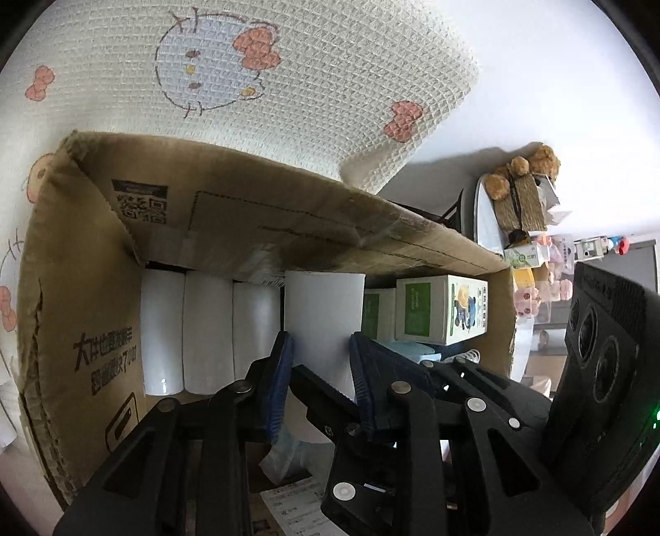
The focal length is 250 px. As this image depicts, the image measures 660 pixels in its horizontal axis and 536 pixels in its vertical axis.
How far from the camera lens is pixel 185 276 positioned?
178mm

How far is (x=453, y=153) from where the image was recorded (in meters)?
0.502

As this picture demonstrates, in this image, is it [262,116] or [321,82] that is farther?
[262,116]

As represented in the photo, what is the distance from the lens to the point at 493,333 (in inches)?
7.70

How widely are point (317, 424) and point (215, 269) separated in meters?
0.117

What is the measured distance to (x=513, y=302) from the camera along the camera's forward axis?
0.188 m

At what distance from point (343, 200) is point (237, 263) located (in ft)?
0.286

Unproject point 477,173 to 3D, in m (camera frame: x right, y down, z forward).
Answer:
(0.419, -0.278, 0.565)

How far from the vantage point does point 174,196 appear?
72 millimetres

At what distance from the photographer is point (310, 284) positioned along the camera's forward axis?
0.113 meters

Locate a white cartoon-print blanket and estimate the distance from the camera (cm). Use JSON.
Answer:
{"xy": [289, 83], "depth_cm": 17.4}

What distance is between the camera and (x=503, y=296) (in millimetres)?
195

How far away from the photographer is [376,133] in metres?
0.246

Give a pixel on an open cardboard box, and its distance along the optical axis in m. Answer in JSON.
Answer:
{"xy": [256, 215], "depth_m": 0.092}

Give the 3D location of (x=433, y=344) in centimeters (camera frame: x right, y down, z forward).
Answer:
(7.6, 4.8, 16.2)

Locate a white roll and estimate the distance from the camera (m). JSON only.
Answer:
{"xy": [324, 313], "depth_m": 0.114}

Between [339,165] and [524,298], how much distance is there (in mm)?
523

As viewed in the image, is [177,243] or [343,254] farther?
[343,254]

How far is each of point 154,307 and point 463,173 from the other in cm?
71.9

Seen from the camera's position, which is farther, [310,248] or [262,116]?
[262,116]
